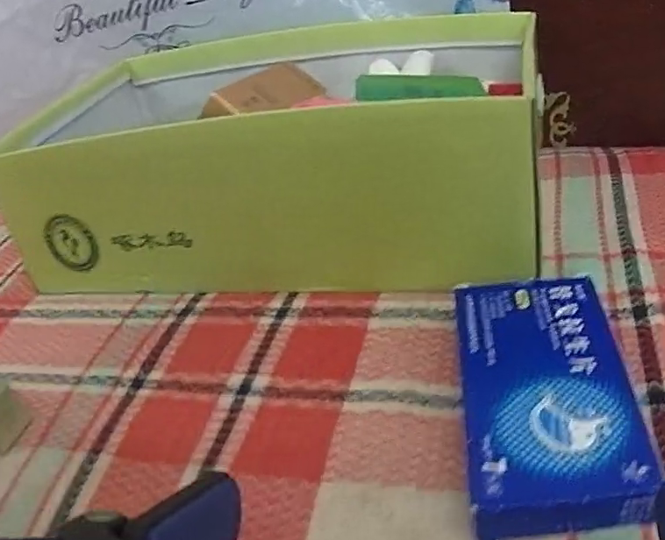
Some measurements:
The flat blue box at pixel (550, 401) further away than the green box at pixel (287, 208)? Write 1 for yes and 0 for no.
0
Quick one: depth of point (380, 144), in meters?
0.245 m.
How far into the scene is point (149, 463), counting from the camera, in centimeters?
22.2 cm.
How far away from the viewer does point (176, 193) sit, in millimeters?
284 mm.
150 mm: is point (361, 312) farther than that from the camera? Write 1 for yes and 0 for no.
1
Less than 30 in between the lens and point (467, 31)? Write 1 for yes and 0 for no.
1
